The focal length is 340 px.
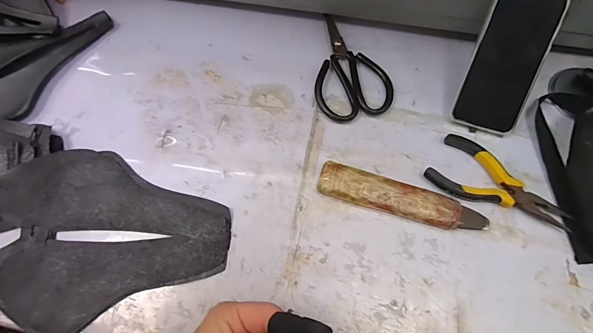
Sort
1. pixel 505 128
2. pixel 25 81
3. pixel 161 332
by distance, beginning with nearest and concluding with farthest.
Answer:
pixel 161 332 → pixel 505 128 → pixel 25 81

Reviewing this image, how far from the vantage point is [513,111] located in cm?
40.4

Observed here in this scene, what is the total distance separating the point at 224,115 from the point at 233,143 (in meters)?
0.044

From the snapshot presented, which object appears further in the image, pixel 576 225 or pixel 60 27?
pixel 60 27

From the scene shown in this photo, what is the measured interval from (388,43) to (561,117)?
0.780 ft

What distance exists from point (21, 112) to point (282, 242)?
0.383 metres

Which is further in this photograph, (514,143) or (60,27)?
(60,27)

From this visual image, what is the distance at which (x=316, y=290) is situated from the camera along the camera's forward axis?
14.28 inches

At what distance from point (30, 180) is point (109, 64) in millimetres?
185

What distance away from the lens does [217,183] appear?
1.347ft

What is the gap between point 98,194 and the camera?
15.89 inches

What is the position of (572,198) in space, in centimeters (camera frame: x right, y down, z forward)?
(30.4, 3.5, 37.2)

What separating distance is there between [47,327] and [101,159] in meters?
0.191

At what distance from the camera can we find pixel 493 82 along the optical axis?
40.2 centimetres

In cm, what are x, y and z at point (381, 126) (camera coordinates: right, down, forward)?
(10.9, -5.1, 43.1)

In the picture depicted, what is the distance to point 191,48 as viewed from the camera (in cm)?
48.3

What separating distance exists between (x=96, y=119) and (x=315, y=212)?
1.034 ft

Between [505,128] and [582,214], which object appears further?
[505,128]

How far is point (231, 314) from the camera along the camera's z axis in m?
0.264

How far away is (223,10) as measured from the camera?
0.509 metres

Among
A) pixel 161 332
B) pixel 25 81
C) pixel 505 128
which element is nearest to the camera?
pixel 161 332

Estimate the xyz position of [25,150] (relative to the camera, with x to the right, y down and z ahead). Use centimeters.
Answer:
(-31.5, -1.9, 39.2)

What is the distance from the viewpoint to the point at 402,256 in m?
0.371
